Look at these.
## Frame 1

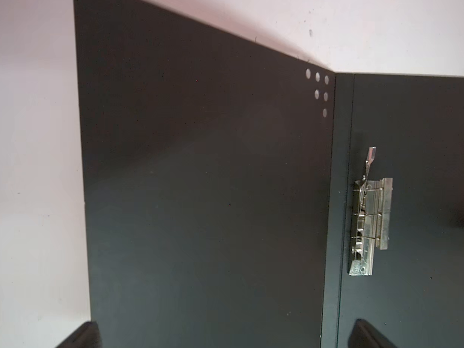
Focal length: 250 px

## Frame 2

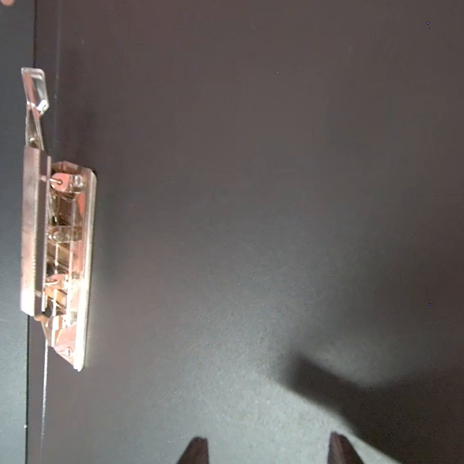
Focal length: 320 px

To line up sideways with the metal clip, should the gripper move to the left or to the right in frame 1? right
